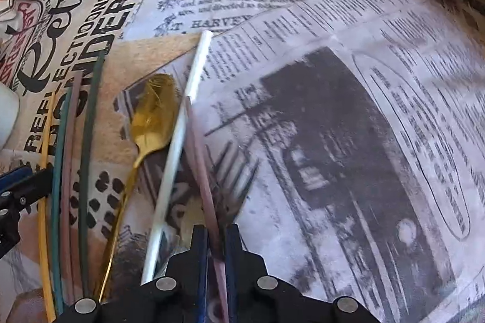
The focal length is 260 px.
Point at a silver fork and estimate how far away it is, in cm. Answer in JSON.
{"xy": [234, 172], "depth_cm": 13.4}
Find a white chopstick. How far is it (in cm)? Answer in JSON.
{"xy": [204, 44], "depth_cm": 16.5}
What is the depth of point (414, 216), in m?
0.102
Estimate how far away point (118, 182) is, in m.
0.151
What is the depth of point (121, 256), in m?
0.137
